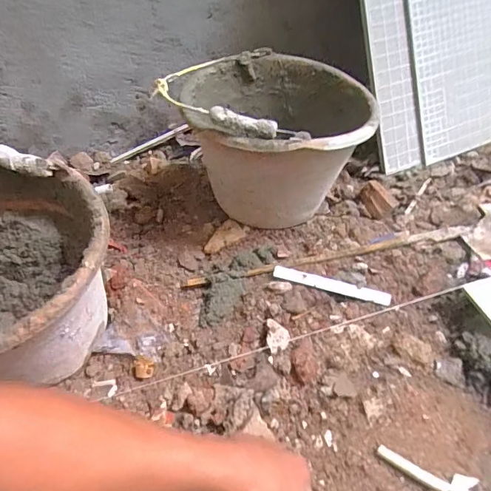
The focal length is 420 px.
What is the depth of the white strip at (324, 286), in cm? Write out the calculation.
Endpoints: (273, 270), (390, 300)
True size ≈ 17.5 cm
Size in pixels = √((390 − 273)² + (300 − 270)²) = 121 px
Distance = focal length × true size ÷ size in pixels = 420 × 17.5 ÷ 121 = 60.7 cm
